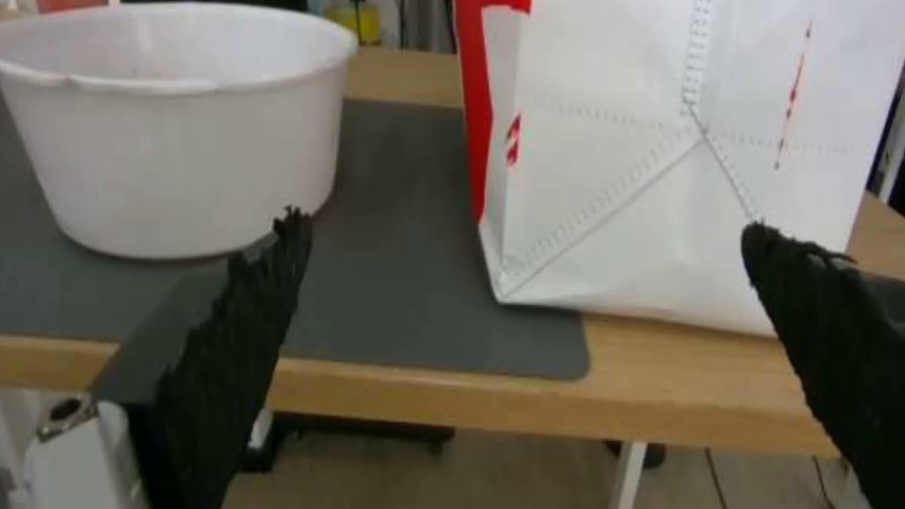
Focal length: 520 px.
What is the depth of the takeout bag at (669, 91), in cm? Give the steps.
Actual span ~ 24.2 cm
Edge pixels: (464, 91), (894, 91)
Apparent span = 894 - 464 = 430 px
Distance from the camera = focal length * actual span / apparent span = 520 * 24.2 / 430 = 29.3 cm
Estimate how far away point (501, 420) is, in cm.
29.0
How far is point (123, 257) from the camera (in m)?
0.329
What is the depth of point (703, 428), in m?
0.294
